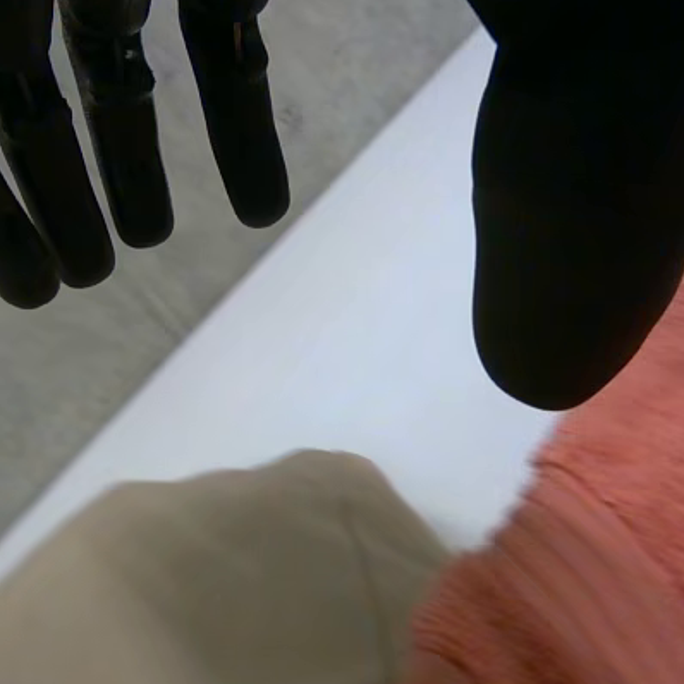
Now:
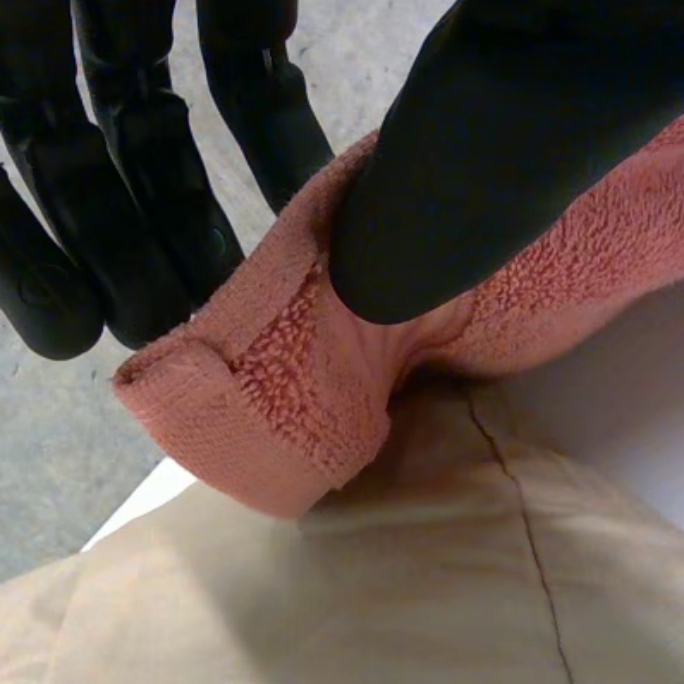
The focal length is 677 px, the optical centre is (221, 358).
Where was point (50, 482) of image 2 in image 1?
out of view
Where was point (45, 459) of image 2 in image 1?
out of view
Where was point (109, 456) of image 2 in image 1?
out of view
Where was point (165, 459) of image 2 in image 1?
out of view
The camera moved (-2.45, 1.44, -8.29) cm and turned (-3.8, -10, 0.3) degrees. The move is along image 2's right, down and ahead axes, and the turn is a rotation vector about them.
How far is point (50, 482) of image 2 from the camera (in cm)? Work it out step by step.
In image 1: out of view, so can't triangulate
Estimated depth ≈ 59.2 cm
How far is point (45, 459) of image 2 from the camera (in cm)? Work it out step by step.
In image 1: out of view, so can't triangulate
Estimated depth ≈ 58.8 cm
